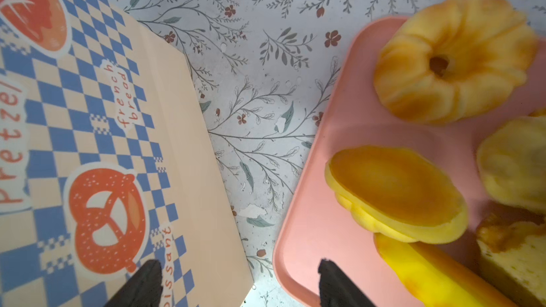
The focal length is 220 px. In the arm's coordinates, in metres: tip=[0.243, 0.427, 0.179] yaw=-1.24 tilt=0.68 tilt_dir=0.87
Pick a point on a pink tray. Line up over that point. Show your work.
Pink tray: at (321, 232)
Spot straight below the gripper: (293, 213)
Gap right in the picture ≈ 0.025 m
Gap up in the picture ≈ -0.018 m
Picture right, in the arm's axes = (cos(yaw), sin(yaw)) = (cos(-1.24), sin(-1.24)) = (0.325, -0.946)
Picture up, in the arm's axes = (-sin(yaw), cos(yaw)) = (0.946, 0.325)
Move = gap right × picture right + gap up × picture up = 0.025 × (0.325, -0.946) + (-0.018) × (0.946, 0.325) = (-0.009, -0.030) m
Goal = tip + move = (0.243, 0.427) + (-0.009, -0.030) = (0.234, 0.397) m
Length of the move = √((-0.009)² + (-0.030)²) = 0.031 m
Lined up before the move (within 0.02 m)? 0.031 ≥ 0.02, so no
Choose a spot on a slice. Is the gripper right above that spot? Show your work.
Slice: at (400, 197)
Spot straight below the gripper: (293, 213)
Gap right in the picture ≈ 0.082 m
Gap up in the picture ≈ 0.023 m
Picture right, in the arm's axes = (cos(yaw), sin(yaw)) = (cos(-1.24), sin(-1.24)) = (0.325, -0.946)
Picture up, in the arm's axes = (-sin(yaw), cos(yaw)) = (0.946, 0.325)
Move = gap right × picture right + gap up × picture up = 0.082 × (0.325, -0.946) + 0.023 × (0.946, 0.325) = (0.048, -0.070) m
Goal = tip + move = (0.243, 0.427) + (0.048, -0.070) = (0.291, 0.357) m
Length of the move = √(0.048² + (-0.070)²) = 0.085 m
Lined up (within 0.02 m)? 0.085 ≥ 0.02, so no
